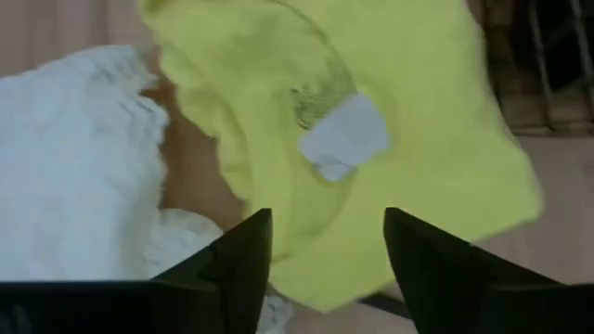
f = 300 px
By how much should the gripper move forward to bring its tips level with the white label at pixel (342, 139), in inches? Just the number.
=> 2.6
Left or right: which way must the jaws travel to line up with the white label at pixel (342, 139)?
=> right
